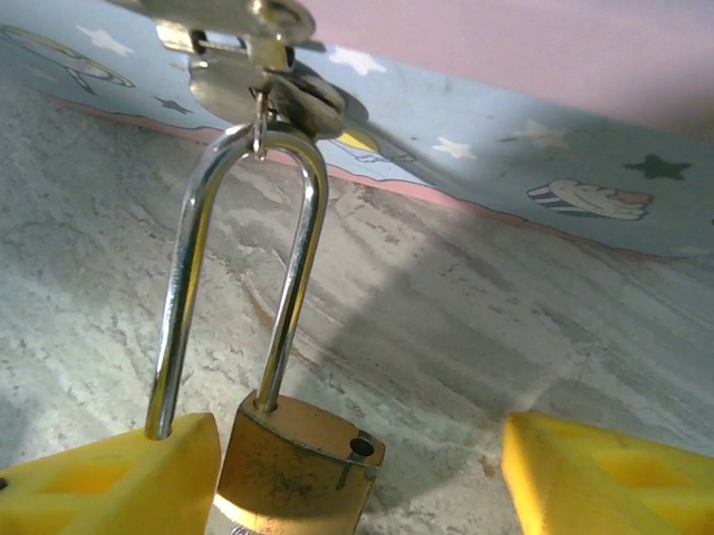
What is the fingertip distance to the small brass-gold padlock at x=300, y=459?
0.017m
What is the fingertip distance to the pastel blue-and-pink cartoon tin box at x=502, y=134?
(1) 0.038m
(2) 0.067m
(2)
